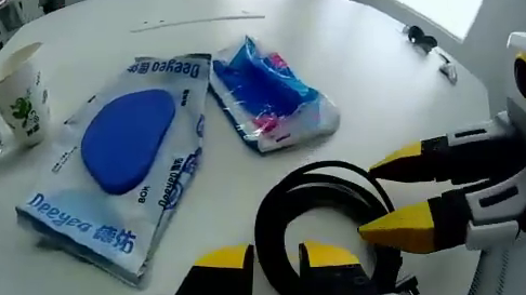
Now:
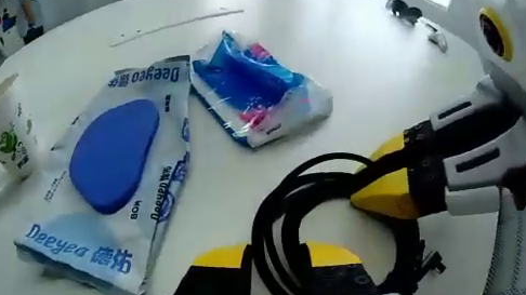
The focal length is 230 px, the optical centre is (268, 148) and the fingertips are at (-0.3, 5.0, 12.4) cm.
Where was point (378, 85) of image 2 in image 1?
[384, 109]
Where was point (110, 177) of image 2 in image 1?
[122, 160]
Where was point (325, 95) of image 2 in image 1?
[334, 112]
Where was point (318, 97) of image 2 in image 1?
[328, 113]
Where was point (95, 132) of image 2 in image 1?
[111, 113]
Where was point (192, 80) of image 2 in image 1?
[210, 79]
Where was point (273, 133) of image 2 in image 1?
[282, 141]
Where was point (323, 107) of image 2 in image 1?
[330, 123]
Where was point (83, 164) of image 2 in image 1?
[96, 143]
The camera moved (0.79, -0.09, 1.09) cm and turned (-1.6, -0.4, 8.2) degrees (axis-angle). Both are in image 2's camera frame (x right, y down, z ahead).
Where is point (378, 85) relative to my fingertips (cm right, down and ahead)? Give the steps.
Same point in image 1: (384, 109)
Lens distortion: too large to triangulate
Estimated depth: about 27.3 cm
Right of the camera: about 14.6 cm
Down from the camera: about -8.3 cm
Offset = (right, down, depth) - fingertips = (14.6, -8.3, 27.3) - (-0.3, 5.0, 12.4) = (14.9, -13.3, 14.9) cm
If I closed now, would that point be between the fingertips? no
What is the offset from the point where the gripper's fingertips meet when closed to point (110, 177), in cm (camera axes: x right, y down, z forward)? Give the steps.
Same point in image 1: (122, 160)
Lens distortion: too large to triangulate
Estimated depth: about 13.2 cm
Right of the camera: about -11.1 cm
Down from the camera: about 2.1 cm
Offset = (right, down, depth) - fingertips = (-11.1, 2.1, 13.2) - (-0.3, 5.0, 12.4) = (-10.8, -2.9, 0.8) cm
If I closed now, would that point be between the fingertips? no
